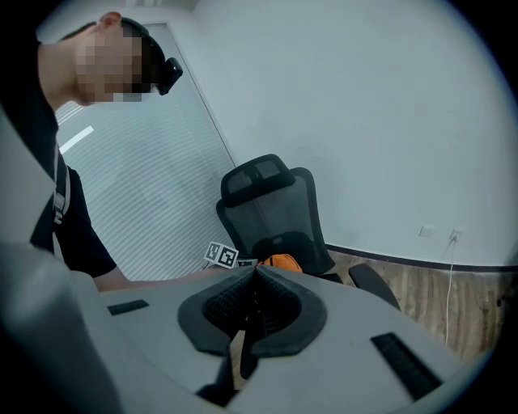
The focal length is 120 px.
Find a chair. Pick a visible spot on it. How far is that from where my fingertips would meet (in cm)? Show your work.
Where the fingertips would meet: pixel (251, 262), depth ≈ 10.7 cm
Chair: pixel (266, 203), depth ≈ 60.7 cm
Forward = object depth − fingertip depth = 60.7 − 10.7 = 50.0 cm
Right of the fingertips ≈ 4.6 cm
Down from the fingertips ≈ -5.9 cm
Straight-line distance = √(forward² + right² + down²) = √(50.0² + 4.6² + (-5.9)²) = 50.6 cm
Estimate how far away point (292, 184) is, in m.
0.559
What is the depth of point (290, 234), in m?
0.574
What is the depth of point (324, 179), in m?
0.679
